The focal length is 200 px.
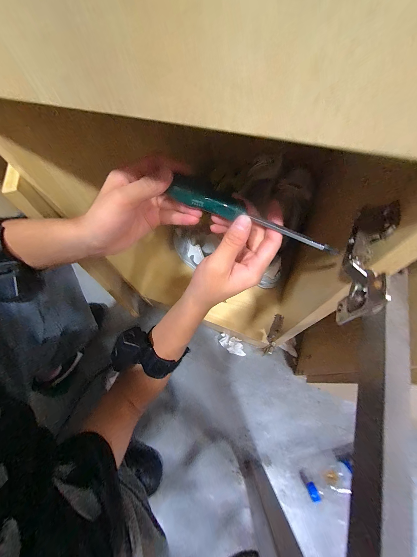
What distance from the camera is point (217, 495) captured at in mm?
469

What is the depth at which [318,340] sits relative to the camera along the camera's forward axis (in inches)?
19.11

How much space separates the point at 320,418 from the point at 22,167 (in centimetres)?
76.9

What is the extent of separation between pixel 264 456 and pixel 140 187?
643 millimetres

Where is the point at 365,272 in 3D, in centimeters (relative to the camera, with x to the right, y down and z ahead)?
(11.9, -0.5, 15.3)

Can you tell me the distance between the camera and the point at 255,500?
42.4cm

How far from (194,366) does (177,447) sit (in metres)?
0.19

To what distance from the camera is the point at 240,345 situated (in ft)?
1.98

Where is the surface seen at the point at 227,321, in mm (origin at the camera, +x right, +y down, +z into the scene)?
(52, 119, 553)

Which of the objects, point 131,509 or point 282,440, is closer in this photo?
point 131,509

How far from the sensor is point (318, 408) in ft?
1.74

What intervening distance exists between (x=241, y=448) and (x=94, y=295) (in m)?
0.68

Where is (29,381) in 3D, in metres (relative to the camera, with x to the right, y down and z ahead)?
(-0.387, 0.222, 0.437)

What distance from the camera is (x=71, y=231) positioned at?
0.22 metres

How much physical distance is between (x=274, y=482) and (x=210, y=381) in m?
0.26

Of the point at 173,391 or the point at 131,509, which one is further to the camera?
the point at 173,391

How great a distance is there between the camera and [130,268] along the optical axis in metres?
0.52

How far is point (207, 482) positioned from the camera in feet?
1.58

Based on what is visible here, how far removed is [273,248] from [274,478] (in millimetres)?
575

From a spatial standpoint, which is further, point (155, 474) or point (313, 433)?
point (313, 433)

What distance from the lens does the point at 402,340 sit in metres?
0.18
